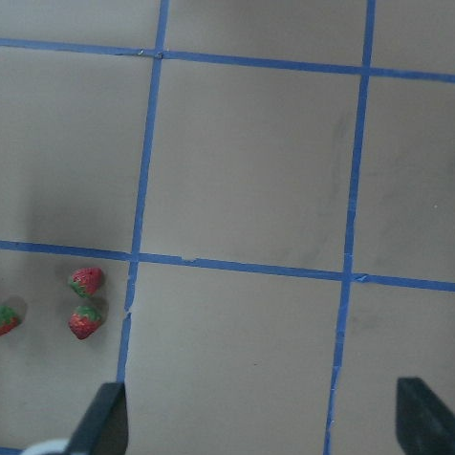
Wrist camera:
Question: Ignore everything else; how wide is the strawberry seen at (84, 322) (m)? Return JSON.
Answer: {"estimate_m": 0.033}

